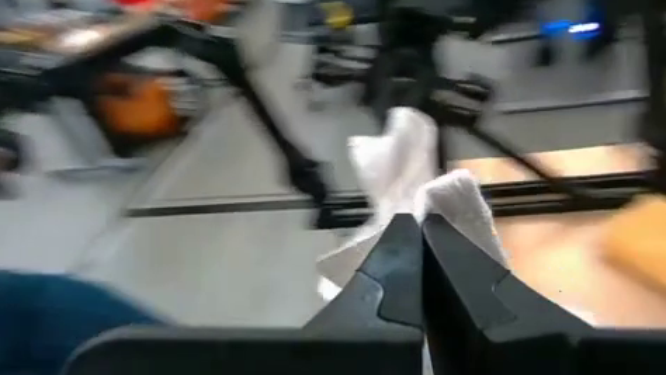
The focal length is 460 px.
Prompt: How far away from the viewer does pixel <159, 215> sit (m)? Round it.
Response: 2.6 m

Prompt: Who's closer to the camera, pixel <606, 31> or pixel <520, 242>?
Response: pixel <520, 242>

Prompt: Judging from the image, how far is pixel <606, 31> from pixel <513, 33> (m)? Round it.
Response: 0.5 m

